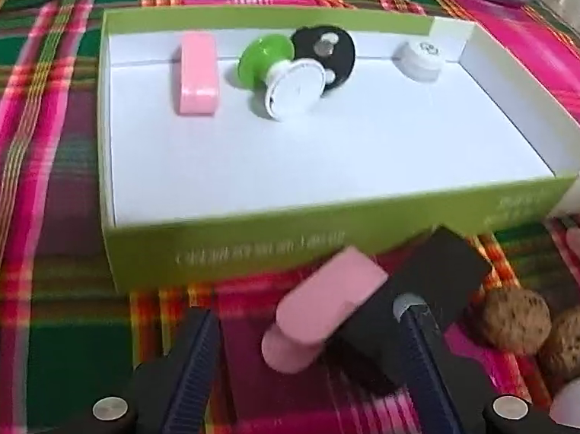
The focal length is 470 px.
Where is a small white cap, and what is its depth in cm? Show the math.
Position in the image: (419, 58)
Endpoints: (399, 47), (441, 72)
Size in pixels = sqrt((441 - 399)**2 + (72 - 47)**2) = 49 px
Physical size ~ 3.1 cm
Depth = focal length * physical size / size in pixels = 470 * 3.1 / 49 = 29.7 cm
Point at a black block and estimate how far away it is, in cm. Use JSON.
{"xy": [439, 267], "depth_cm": 16.0}
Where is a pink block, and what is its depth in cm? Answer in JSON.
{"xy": [198, 73], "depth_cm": 20.9}
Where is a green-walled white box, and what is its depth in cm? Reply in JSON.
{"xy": [331, 240], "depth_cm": 16.3}
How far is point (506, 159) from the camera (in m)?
0.251
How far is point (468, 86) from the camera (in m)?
0.297
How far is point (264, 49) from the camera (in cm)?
22.5
